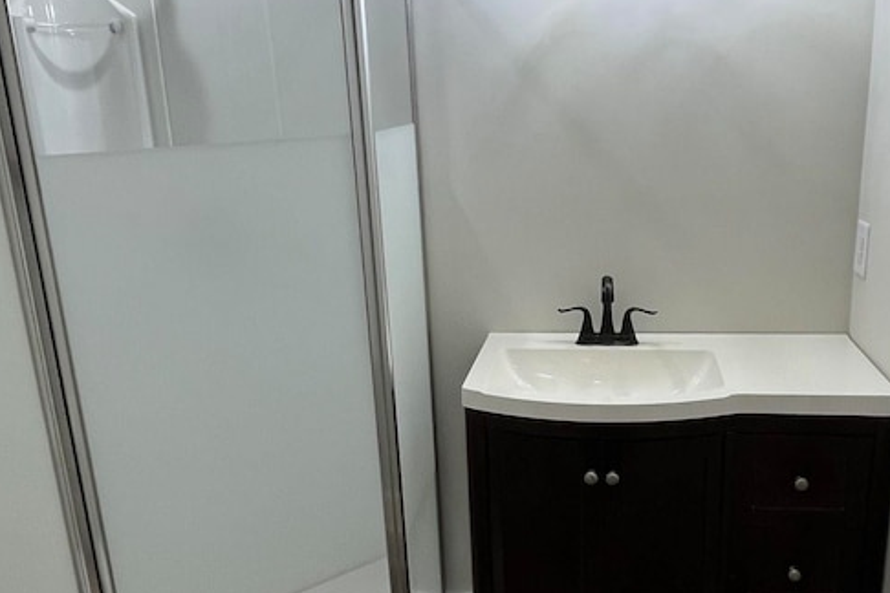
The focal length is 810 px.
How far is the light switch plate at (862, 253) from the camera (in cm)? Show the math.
Edges: (864, 219), (859, 278)
Physical size ≈ 14.6 cm
Size in the image = sqrt((864 - 859)^2 + (278 - 219)^2) = 59 px
Depth = focal length * physical size / size in the image = 810 * 14.6 / 59 = 200.4 cm
